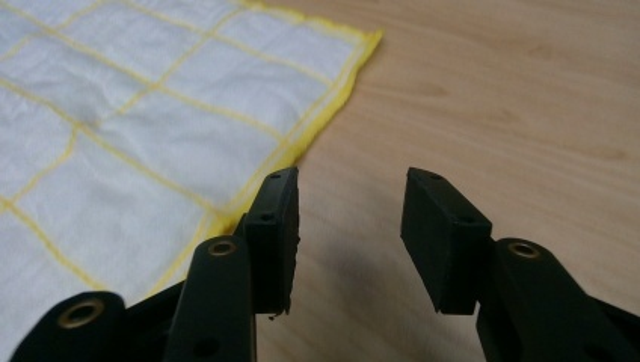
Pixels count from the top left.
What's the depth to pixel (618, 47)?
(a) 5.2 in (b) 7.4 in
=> b
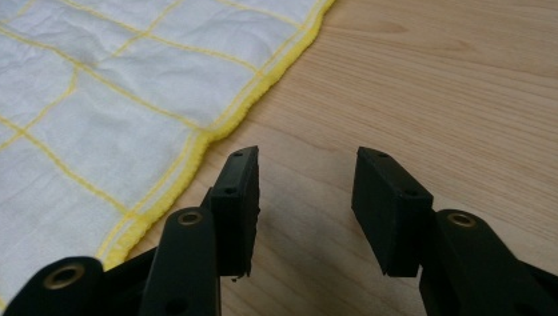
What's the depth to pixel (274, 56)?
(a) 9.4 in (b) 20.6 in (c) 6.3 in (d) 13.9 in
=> c
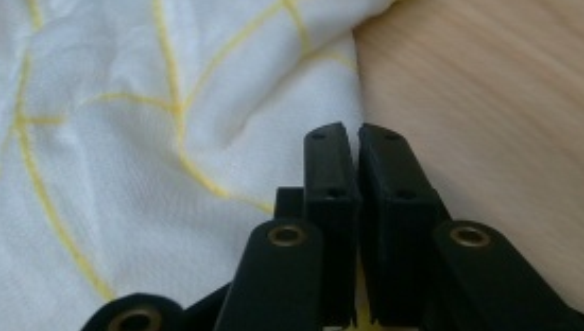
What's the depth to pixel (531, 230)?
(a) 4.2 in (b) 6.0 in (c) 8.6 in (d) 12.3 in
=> a
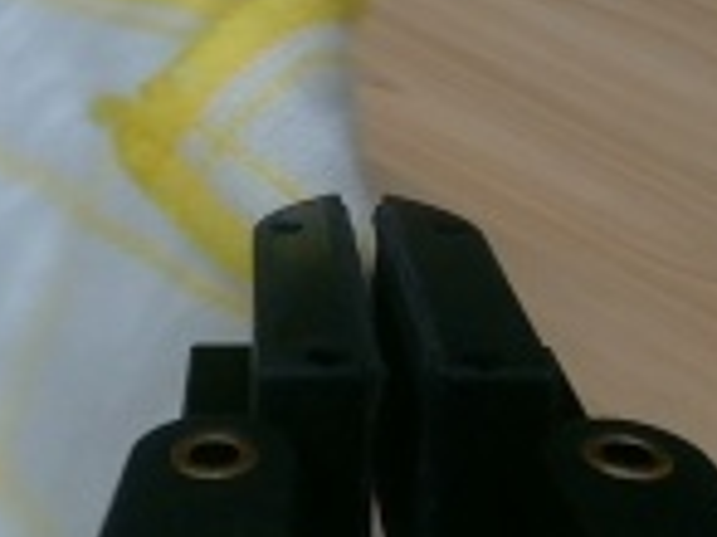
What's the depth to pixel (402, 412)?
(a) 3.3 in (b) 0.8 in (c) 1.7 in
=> a
